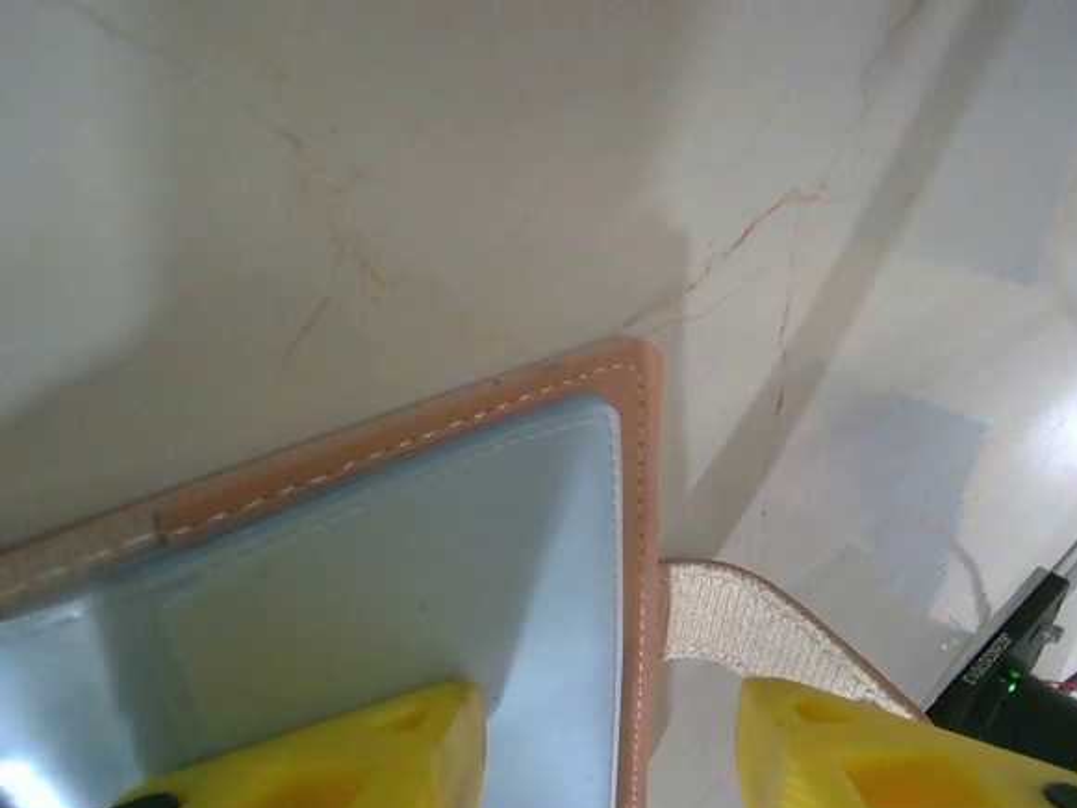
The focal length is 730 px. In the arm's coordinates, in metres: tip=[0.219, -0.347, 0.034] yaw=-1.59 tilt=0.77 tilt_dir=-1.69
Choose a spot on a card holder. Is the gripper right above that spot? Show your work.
Card holder: at (399, 445)
Where the gripper would land: (554, 671)
Error right in the image ≈ -0.015 m
Error up in the image ≈ 0.041 m
Image right, in the arm's axes = (cos(yaw), sin(yaw)) = (cos(-1.59), sin(-1.59)) = (-0.019, -1.000)
Image up, in the arm's axes = (-sin(yaw), cos(yaw)) = (1.000, -0.019)
Move = error right × image right + error up × image up = -0.015 × (-0.019, -1.000) + 0.041 × (1.000, -0.019) = (0.041, 0.014) m
Target = tip + move = (0.219, -0.347) + (0.041, 0.014) = (0.260, -0.333) m
Distance to move = √(0.041² + 0.014²) = 0.043 m
Lined up (within 0.02 m)? 0.043 ≥ 0.02, so no
